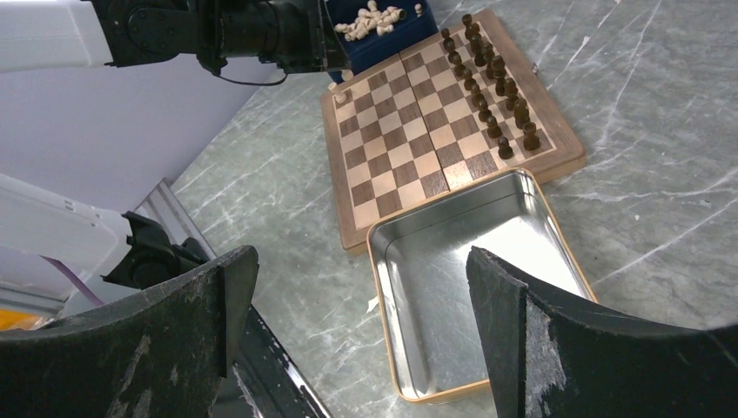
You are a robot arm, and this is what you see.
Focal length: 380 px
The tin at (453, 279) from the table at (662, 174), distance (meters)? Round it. 0.23 m
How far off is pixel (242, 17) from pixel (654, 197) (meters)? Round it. 0.43 m
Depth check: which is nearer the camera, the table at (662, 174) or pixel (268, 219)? The table at (662, 174)
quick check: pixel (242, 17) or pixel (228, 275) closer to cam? Pixel (228, 275)
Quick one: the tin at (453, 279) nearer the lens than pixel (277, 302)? Yes
